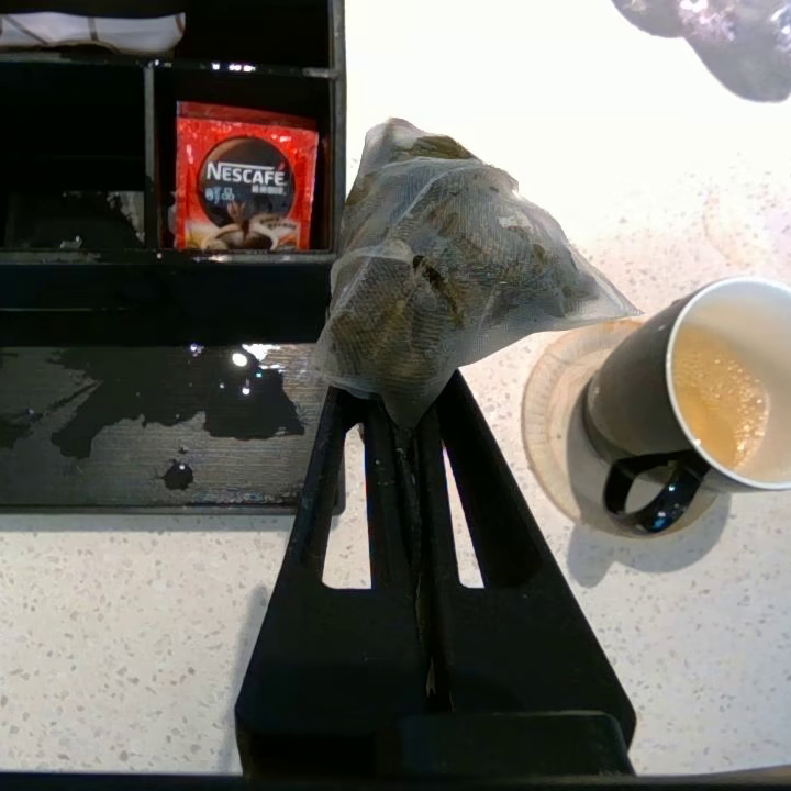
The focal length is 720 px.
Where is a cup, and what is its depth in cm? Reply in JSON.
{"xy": [721, 413], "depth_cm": 34.0}
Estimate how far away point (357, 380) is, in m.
0.120
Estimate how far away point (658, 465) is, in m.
0.318
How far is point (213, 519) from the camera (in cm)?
34.6
